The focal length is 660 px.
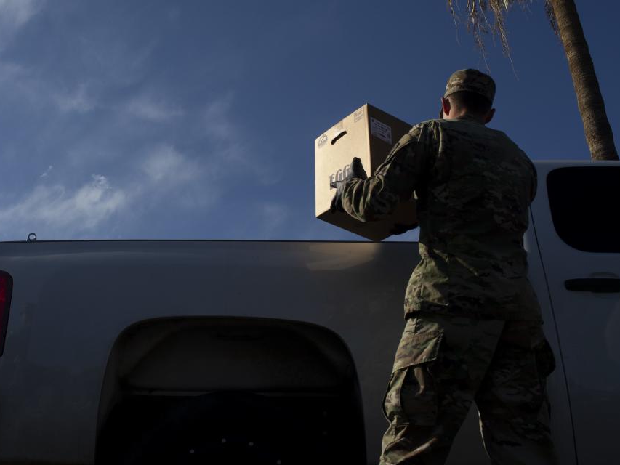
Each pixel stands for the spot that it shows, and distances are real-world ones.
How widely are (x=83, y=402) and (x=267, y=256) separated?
35.8 inches

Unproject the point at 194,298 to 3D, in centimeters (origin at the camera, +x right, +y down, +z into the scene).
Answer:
(-47, 27, 264)

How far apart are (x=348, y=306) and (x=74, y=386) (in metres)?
1.10

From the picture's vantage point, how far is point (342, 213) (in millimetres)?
2986

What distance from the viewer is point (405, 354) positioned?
2.20 meters

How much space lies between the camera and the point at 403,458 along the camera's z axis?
211cm

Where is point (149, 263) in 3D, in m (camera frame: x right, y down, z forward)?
(-0.66, 0.13, 2.69)

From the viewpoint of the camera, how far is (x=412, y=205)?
9.66 ft

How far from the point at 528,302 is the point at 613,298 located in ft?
2.01

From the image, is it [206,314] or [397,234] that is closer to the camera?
[206,314]

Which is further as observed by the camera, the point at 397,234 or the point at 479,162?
the point at 397,234

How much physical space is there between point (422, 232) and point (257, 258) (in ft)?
2.31

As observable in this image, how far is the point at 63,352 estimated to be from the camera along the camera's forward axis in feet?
8.30

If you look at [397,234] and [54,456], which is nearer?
[54,456]

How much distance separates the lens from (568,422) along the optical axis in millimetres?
2522

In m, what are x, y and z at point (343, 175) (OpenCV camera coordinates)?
(0.15, -0.26, 3.02)

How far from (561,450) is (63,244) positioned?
2160 mm

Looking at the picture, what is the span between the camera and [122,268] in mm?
2671

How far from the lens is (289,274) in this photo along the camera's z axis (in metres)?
2.69

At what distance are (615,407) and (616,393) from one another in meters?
0.05

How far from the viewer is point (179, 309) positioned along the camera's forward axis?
261 centimetres
